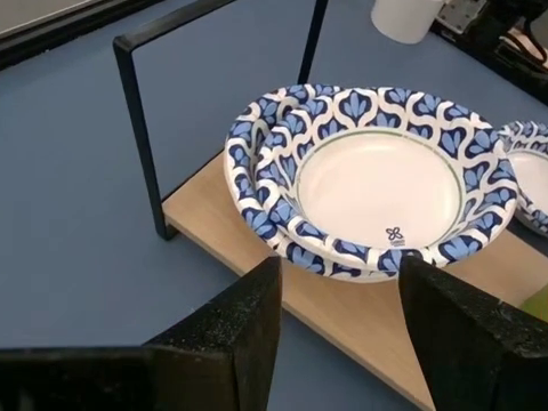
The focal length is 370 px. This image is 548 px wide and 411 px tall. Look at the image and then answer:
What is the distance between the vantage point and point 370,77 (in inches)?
20.11

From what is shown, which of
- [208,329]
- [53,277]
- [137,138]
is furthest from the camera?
[53,277]

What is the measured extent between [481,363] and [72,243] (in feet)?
1.014

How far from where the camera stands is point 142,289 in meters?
0.294

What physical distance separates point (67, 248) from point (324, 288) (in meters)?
0.202

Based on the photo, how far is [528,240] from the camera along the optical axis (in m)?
0.399

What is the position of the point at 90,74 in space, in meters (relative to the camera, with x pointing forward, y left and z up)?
(0.402, 0.189, 0.136)

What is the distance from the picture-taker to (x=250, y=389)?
0.071 metres

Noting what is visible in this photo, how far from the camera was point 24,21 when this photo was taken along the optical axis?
0.404m

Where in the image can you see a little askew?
[379,182]

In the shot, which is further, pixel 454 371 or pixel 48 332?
pixel 48 332

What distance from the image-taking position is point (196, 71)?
0.439 m

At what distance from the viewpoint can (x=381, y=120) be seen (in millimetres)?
287

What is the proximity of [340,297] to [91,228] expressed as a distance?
0.207 meters

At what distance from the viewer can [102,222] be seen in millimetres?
317

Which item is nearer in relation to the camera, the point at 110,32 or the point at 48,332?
the point at 48,332

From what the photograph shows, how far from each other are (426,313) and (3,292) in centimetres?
29.7

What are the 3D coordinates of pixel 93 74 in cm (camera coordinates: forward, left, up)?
(40.2, 18.7, 13.6)
